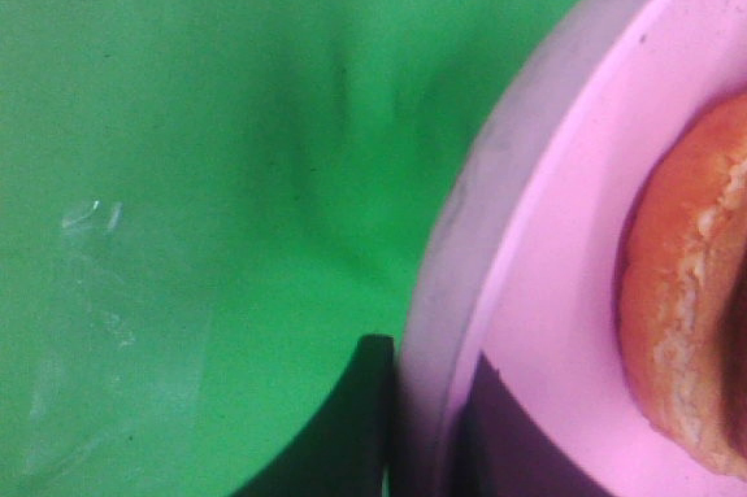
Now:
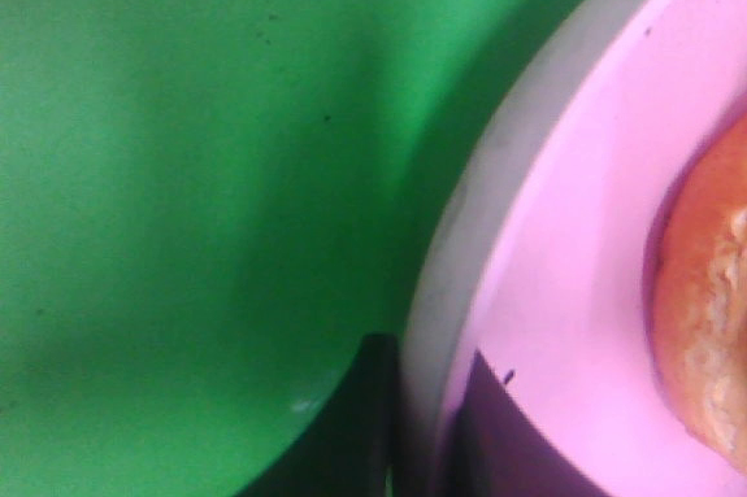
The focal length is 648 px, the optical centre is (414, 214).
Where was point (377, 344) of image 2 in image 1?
on the gripper
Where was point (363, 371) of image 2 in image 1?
on the gripper
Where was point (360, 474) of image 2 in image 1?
on the gripper
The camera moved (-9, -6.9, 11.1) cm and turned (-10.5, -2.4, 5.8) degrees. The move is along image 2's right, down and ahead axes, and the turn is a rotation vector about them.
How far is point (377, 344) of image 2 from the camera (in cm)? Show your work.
Same point in image 1: it moves with the camera, so can't triangulate
Depth ≈ 11.1 cm
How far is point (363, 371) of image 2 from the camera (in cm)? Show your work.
Same point in image 1: it moves with the camera, so can't triangulate
Depth ≈ 10.0 cm
